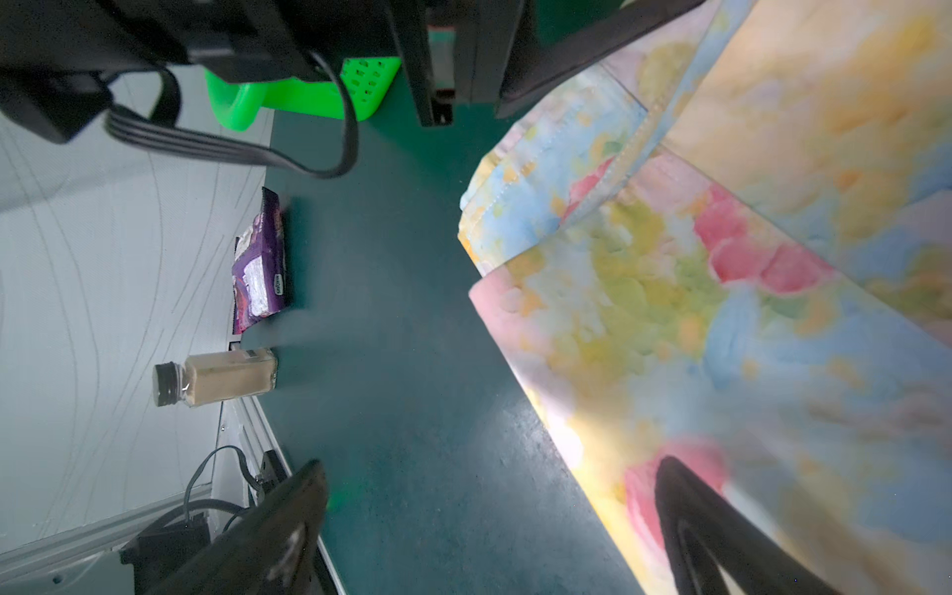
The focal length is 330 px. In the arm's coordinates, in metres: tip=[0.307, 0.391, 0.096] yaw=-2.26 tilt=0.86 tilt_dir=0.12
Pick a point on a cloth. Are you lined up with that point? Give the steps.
Cloth: at (671, 309)
Spot straight below the gripper: (555, 442)
Gap right in the picture ≈ 0.037 m
Gap up in the picture ≈ 0.048 m
Picture right, in the arm's axes = (cos(yaw), sin(yaw)) = (cos(-2.26), sin(-2.26)) = (-0.636, -0.772)
Picture up, in the arm's axes = (-sin(yaw), cos(yaw)) = (0.772, -0.636)
Move = gap right · picture right + gap up · picture up = 0.037 · (-0.636, -0.772) + 0.048 · (0.772, -0.636) = (0.014, -0.059) m
Goal = tip + move = (0.307, 0.391) + (0.014, -0.059) = (0.321, 0.332) m
Length of the move = √(0.014² + (-0.059)²) = 0.061 m
Lined up (within 0.02 m)? 0.061 ≥ 0.02, so no
